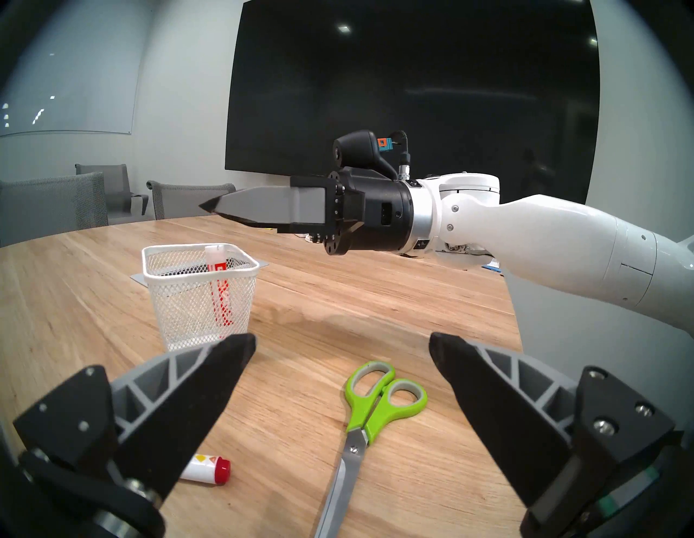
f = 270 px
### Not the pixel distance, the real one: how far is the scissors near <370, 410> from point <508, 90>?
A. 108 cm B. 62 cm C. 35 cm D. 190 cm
A

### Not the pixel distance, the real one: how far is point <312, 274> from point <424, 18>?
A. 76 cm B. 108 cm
B

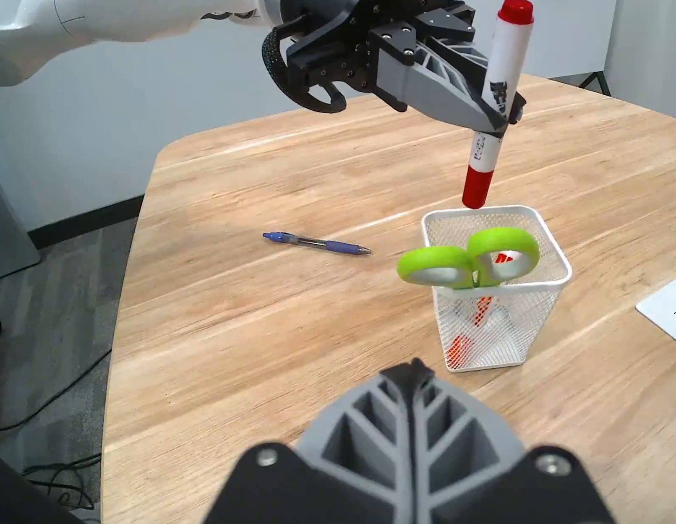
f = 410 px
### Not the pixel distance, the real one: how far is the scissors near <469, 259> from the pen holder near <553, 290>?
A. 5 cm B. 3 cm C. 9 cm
C

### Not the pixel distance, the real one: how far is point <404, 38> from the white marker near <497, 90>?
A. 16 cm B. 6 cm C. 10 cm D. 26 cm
B

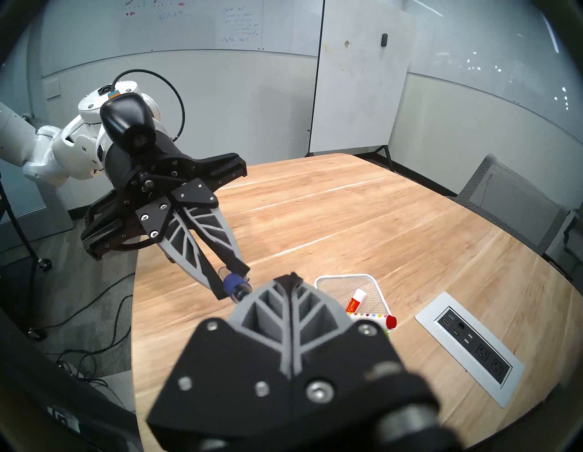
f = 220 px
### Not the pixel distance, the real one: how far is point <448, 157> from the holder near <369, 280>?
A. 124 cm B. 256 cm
B

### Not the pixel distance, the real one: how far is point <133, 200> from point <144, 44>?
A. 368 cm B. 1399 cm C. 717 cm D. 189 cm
D

